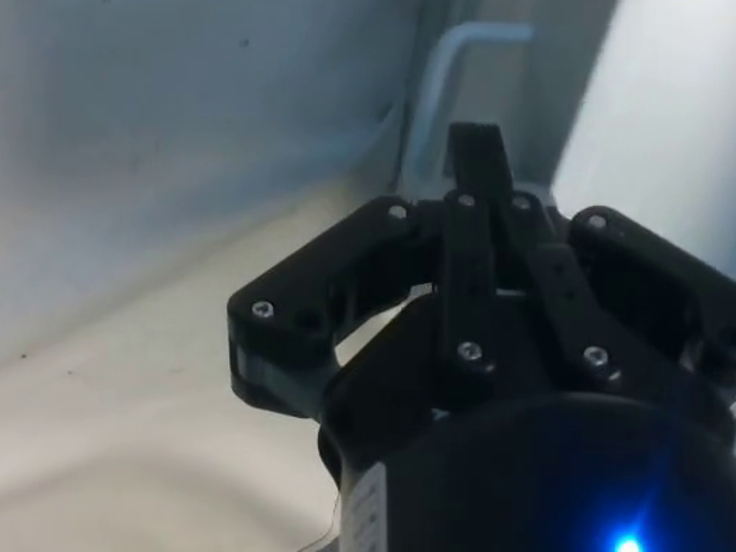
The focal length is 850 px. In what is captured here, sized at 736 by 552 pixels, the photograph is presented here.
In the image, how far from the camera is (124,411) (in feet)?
1.817

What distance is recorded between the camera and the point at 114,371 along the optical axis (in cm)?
52.9

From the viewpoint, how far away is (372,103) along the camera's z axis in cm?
53.5

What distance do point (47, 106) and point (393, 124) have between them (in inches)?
8.72

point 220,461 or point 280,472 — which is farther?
point 280,472

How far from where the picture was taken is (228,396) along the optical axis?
1.993 ft

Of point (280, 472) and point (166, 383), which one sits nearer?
point (166, 383)

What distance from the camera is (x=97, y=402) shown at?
0.535 m

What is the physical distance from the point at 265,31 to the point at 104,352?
21.3 centimetres

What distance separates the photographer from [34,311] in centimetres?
47.0

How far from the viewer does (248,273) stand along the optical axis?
0.549 m

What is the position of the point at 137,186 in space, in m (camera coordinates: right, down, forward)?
(-0.125, -0.048, 0.465)

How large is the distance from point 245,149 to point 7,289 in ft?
0.492

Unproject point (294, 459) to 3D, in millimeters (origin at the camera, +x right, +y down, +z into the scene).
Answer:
(-60, 151, 699)

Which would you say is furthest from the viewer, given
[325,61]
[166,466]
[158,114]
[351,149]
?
[166,466]

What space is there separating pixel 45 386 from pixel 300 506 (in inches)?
11.93

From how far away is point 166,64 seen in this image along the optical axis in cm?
43.7

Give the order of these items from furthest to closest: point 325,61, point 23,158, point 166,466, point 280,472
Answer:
point 280,472
point 166,466
point 325,61
point 23,158

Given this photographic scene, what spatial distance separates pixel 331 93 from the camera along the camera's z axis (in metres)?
0.511

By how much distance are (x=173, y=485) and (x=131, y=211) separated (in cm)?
24.2

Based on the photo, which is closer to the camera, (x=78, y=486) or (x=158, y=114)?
(x=158, y=114)

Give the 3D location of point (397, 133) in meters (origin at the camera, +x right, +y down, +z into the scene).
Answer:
(0.019, -0.093, 0.558)

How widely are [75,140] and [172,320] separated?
0.473 feet
